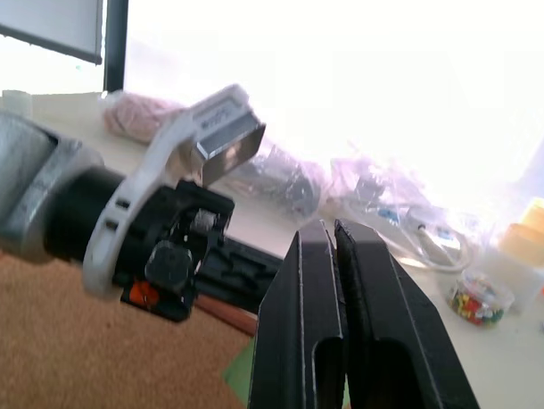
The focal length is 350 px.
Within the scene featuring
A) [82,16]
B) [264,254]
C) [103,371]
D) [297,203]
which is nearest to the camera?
[264,254]

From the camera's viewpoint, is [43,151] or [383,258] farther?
[43,151]

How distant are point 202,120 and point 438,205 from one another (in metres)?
0.400

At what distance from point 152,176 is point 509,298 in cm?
42.2

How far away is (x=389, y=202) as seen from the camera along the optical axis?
485 millimetres

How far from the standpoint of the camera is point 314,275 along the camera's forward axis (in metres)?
0.068

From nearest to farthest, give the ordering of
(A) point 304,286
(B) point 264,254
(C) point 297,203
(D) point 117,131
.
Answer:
1. (A) point 304,286
2. (B) point 264,254
3. (C) point 297,203
4. (D) point 117,131

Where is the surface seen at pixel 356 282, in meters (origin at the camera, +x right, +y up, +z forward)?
(0.016, -0.015, 0.067)

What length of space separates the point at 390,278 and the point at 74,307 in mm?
266

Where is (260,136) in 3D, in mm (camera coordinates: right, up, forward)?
(-6, 34, 177)

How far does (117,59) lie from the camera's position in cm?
98.5

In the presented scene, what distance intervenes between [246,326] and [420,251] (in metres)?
0.295

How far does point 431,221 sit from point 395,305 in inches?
17.94

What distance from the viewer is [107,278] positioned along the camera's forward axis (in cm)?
13.5

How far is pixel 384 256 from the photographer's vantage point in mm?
73

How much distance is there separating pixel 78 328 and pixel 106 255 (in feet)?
0.501

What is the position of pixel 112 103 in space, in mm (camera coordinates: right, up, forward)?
(-268, 171, 590)

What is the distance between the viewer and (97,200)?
0.143 meters

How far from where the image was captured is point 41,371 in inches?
8.37

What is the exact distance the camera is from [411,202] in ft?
1.566

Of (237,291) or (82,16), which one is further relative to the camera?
(82,16)

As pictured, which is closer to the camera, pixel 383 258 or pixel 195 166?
pixel 383 258

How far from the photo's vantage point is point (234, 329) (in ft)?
0.933
